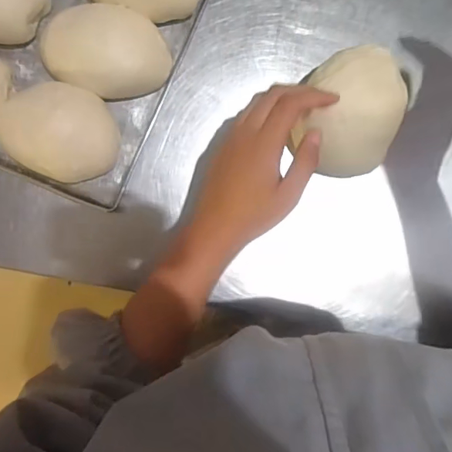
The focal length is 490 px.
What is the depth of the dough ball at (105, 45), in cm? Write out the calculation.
Endpoints: (40, 51), (170, 51)
Real size ≈ 13.2 cm
Apparent size = 170 − 40 = 130 px
Distance = focal length × real size ÷ apparent size = 490 × 13.2 ÷ 130 = 49.8 cm
